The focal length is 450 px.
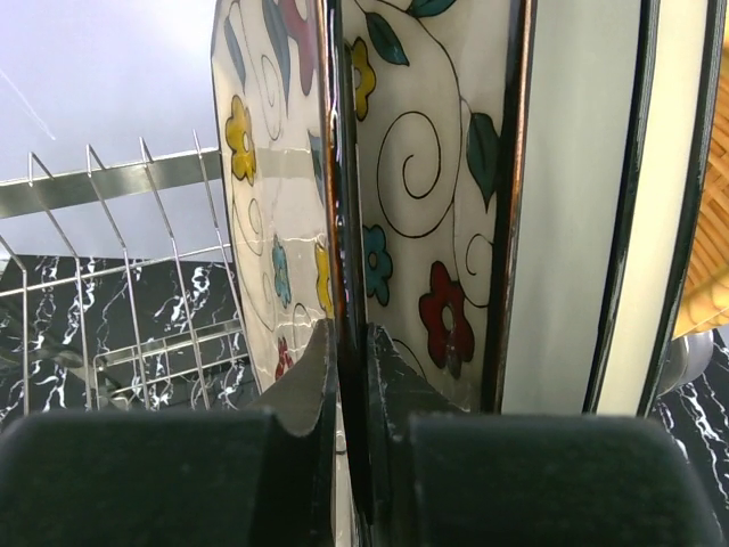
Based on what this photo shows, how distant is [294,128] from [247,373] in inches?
19.30

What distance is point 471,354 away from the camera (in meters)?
0.13

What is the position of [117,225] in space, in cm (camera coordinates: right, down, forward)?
(-33.8, -7.2, 60.0)

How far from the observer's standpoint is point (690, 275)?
0.502 feet

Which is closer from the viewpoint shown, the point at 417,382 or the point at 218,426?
the point at 218,426

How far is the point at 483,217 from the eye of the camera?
12.2cm

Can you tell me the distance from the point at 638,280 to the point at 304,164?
115 millimetres

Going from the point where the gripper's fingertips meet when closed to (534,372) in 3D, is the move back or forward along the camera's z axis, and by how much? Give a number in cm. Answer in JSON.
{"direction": "back", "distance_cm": 2.0}

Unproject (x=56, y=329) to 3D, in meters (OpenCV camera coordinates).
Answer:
(-0.419, 0.071, 0.594)

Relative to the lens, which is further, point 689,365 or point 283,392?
point 689,365

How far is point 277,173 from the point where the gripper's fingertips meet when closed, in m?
0.08

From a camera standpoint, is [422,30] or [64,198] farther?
[64,198]

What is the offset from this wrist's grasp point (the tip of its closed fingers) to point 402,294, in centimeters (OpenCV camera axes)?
(1.6, -1.3, 2.1)

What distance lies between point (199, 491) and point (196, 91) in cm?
46.1

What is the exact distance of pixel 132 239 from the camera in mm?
632

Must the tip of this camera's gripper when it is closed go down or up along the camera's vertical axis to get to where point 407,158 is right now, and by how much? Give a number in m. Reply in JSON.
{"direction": "up", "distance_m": 0.061}

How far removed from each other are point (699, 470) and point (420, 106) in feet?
0.44

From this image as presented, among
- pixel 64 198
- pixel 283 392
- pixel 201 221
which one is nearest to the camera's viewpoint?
pixel 283 392

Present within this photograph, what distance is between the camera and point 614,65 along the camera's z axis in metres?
0.11

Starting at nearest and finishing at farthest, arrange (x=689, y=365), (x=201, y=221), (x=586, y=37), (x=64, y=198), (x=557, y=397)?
(x=586, y=37), (x=557, y=397), (x=689, y=365), (x=64, y=198), (x=201, y=221)

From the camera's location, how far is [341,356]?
112 mm

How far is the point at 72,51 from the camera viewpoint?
1.263ft

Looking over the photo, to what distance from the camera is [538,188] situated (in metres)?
0.11

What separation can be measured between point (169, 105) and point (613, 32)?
0.43m

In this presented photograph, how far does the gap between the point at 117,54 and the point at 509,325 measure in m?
0.43

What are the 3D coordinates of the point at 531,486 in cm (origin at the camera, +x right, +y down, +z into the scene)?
(1.2, 1.5, 3.2)

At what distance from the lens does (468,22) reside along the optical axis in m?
0.12
